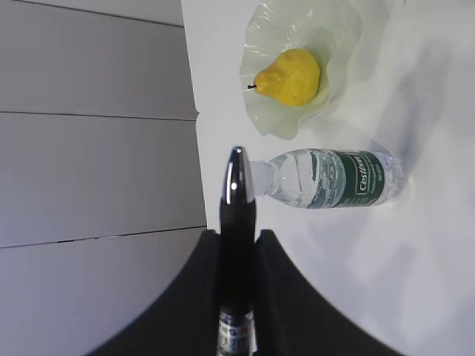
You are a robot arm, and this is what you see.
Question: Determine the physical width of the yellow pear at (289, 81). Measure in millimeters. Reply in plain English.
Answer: The real-world width of the yellow pear at (289, 81) is close to 73 mm.

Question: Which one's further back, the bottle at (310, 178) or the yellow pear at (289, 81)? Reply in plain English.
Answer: Between the yellow pear at (289, 81) and the bottle at (310, 178), the one that lies farther from the camera is the yellow pear.

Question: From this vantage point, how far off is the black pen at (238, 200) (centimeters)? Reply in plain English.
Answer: Looking through the camera, the black pen at (238, 200) is about 10.8 cm away.

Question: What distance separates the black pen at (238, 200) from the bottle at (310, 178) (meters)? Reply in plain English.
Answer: Straight-line distance, the black pen at (238, 200) to the bottle at (310, 178): 0.237 m.

